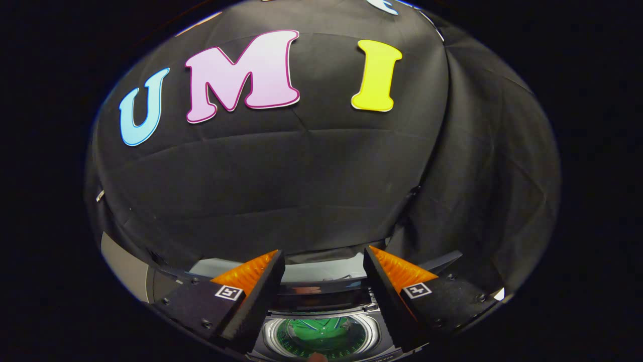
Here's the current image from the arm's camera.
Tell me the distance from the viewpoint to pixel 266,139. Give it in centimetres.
about 43.7cm
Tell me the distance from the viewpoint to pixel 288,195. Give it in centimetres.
about 56.4cm
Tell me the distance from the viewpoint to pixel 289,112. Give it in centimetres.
about 40.7cm
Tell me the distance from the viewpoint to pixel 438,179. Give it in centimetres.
about 57.7cm
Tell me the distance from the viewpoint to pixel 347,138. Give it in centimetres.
about 48.9cm
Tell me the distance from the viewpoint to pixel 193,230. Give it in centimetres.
about 55.1cm
